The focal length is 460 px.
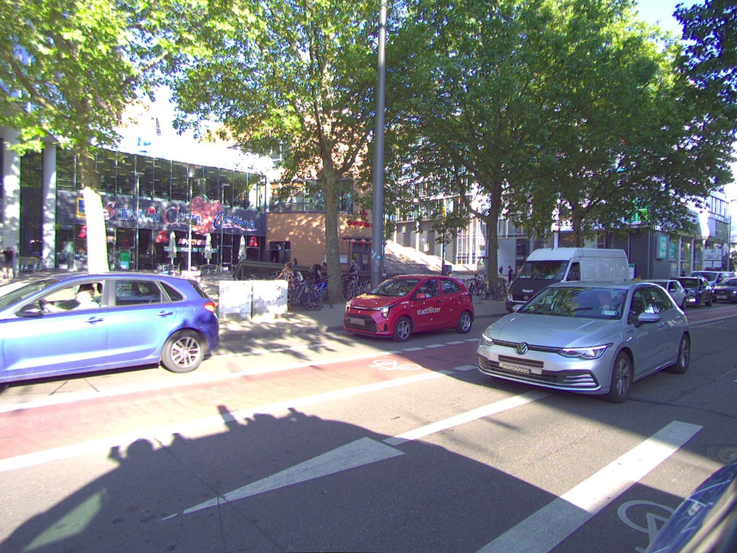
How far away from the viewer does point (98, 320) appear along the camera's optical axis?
5.81 m

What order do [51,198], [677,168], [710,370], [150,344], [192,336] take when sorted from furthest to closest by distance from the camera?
1. [51,198]
2. [677,168]
3. [710,370]
4. [192,336]
5. [150,344]

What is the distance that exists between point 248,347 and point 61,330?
3.69 metres

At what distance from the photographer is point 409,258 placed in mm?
69606

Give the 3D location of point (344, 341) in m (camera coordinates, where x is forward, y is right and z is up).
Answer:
(9.92, -0.54, -1.36)

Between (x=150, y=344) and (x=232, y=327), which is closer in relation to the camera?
(x=150, y=344)

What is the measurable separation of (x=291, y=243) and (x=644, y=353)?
40.6 metres

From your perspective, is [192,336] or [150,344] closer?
[150,344]

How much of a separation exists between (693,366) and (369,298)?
596cm

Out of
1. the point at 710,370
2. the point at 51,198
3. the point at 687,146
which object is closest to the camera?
the point at 710,370

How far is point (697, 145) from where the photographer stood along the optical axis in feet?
93.5

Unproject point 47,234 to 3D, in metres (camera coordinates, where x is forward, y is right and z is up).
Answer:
(32.28, -23.91, 3.03)

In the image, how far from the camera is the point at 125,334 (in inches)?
237

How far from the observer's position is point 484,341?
6.47 metres

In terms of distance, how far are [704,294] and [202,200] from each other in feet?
123

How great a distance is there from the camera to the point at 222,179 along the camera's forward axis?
1947 inches

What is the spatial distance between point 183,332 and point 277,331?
4.16 meters

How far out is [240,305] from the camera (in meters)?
12.0

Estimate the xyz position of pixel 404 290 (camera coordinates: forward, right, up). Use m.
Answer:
(10.78, 0.82, -0.32)

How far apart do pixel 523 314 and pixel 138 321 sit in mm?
5420

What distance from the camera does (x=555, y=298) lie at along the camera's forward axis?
7952 mm

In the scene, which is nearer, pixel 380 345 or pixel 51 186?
pixel 380 345

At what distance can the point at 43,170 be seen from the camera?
1264 inches
